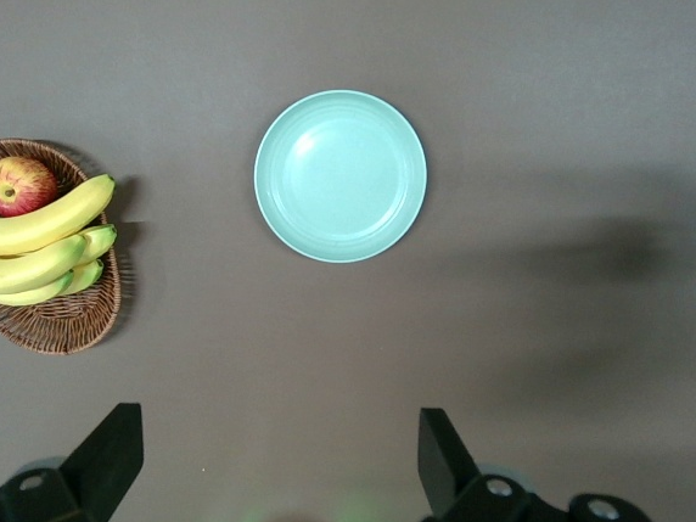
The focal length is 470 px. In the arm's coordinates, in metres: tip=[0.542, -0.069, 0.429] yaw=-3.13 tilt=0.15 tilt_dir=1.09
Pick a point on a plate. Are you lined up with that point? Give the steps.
Plate: at (338, 177)
Spot straight below the gripper: (326, 231)
Offset right in the image: about 0.017 m
Offset up in the image: about 0.066 m
Image right, in the arm's axes = (cos(yaw), sin(yaw)) = (cos(-3.13), sin(-3.13)) = (-1.000, -0.012)
Image up, in the arm's axes = (-sin(yaw), cos(yaw)) = (0.012, -1.000)
Move = offset right * image right + offset up * image up = 0.017 * (-1.000, -0.012) + 0.066 * (0.012, -1.000) = (-0.016, -0.066) m
Target = tip + move = (0.542, -0.069) + (-0.016, -0.066) = (0.526, -0.135) m
Length of the move = sqrt((-0.016)^2 + (-0.066)^2) = 0.068 m
Lined up (within 0.02 m)? 0.068 >= 0.02, so no
